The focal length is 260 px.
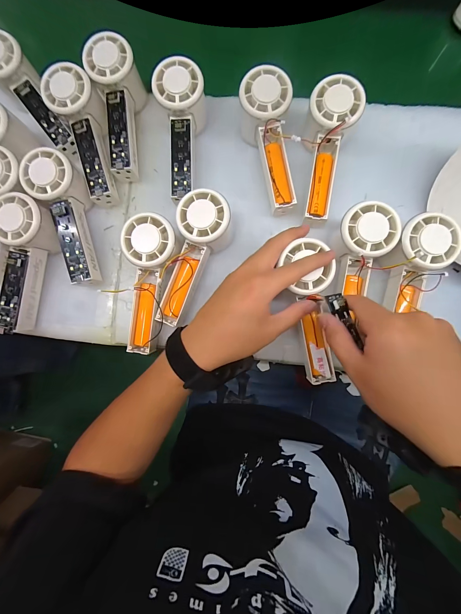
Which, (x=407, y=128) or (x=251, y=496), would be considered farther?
(x=407, y=128)

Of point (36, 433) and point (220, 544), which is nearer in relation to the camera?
point (220, 544)

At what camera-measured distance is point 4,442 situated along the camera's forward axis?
1018 mm

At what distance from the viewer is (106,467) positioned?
0.274 metres

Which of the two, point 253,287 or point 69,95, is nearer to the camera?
point 253,287

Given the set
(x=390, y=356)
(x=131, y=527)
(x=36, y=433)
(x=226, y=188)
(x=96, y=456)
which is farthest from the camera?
(x=36, y=433)

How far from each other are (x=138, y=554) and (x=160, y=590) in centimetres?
3.1

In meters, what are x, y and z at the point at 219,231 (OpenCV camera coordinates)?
(-0.012, -0.079, 0.274)

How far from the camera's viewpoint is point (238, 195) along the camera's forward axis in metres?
0.335

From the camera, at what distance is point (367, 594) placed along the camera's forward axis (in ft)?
0.648

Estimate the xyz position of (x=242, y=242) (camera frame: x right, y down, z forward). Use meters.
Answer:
(0.015, -0.081, 0.327)

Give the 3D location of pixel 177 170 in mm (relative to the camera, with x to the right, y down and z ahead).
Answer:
(-62, -162, 308)

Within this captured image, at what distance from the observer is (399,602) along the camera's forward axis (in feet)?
0.657

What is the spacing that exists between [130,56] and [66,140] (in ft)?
0.403

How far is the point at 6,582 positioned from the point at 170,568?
0.117m

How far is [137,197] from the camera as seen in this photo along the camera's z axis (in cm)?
34.4

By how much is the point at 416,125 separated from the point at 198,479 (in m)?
0.520

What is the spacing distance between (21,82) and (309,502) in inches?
23.66

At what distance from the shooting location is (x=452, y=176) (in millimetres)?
290

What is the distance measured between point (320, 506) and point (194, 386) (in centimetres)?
19.8

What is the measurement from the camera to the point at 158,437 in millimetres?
301

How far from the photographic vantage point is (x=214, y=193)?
27.2cm

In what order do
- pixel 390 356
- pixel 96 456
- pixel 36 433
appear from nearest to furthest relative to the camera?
pixel 390 356 < pixel 96 456 < pixel 36 433
